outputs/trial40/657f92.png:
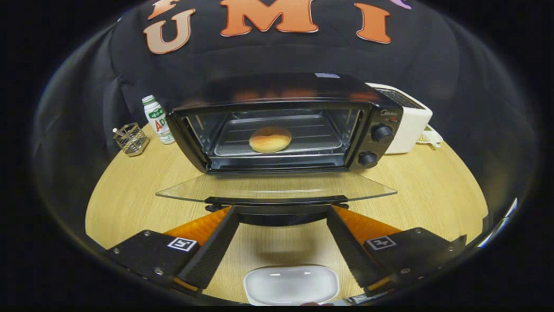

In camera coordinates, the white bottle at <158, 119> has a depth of 0.351 m.
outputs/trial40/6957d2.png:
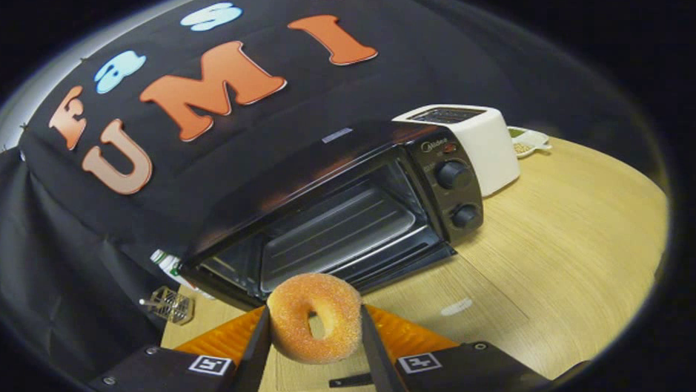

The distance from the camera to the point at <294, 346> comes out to 0.108 m.
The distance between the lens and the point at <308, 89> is 0.575 m.
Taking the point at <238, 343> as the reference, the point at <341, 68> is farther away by 0.487 m.
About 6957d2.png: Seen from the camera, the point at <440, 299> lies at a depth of 0.189 m.
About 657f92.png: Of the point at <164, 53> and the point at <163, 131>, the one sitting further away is the point at <164, 53>.
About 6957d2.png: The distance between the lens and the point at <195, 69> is 0.417 m.
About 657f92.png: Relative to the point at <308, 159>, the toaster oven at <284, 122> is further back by 0.072 m.
